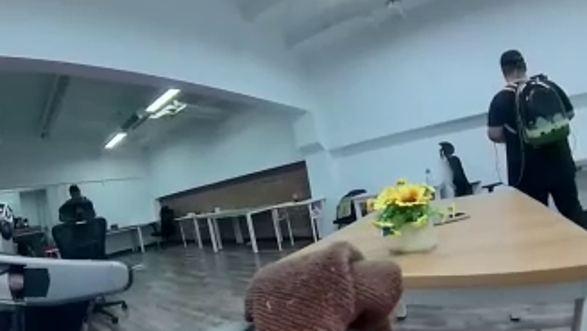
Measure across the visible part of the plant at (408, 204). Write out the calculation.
Actual size ≈ 13.8 cm
Opposite edges: (380, 212), (434, 197)
Size in the image = √((434 − 380)² + (212 − 197)²) = 56 px
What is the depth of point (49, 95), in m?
3.792
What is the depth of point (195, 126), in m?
5.936
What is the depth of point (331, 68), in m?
3.943
